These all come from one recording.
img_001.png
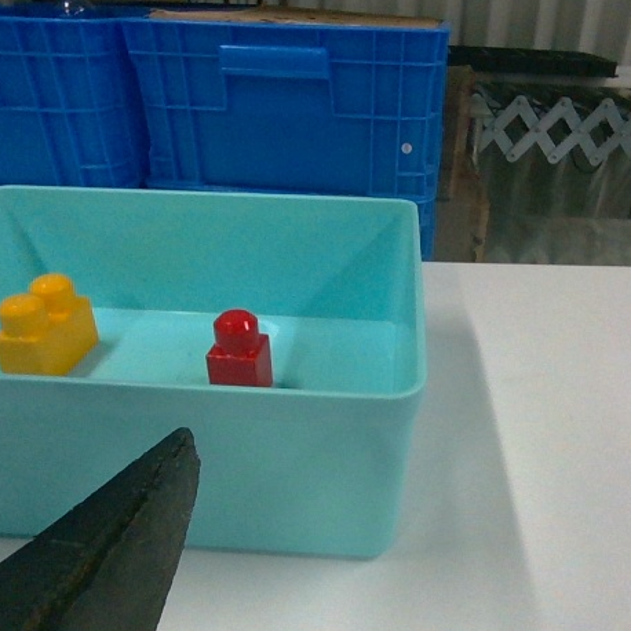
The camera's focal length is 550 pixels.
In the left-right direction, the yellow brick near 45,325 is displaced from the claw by 0.22 meters left.
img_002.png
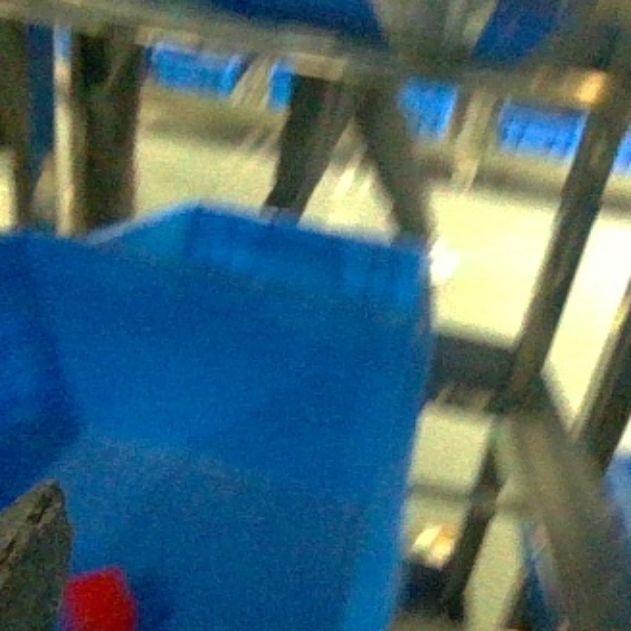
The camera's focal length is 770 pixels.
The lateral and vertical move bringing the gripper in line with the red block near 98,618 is 0.13 meters left and 0.28 meters down.
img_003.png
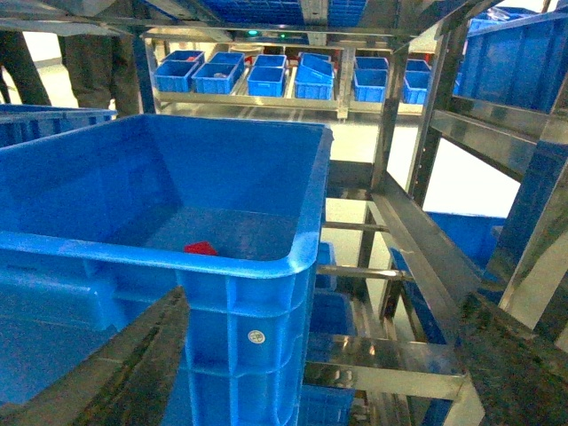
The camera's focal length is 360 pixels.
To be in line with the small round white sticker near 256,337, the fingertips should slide 0.03 meters left.
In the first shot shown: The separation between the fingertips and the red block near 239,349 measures 0.24 meters.
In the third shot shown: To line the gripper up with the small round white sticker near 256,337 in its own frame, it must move 0.09 meters down.
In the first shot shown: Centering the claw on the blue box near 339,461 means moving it 0.02 meters left and 0.08 meters down.
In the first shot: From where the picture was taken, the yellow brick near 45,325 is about 0.34 meters away.
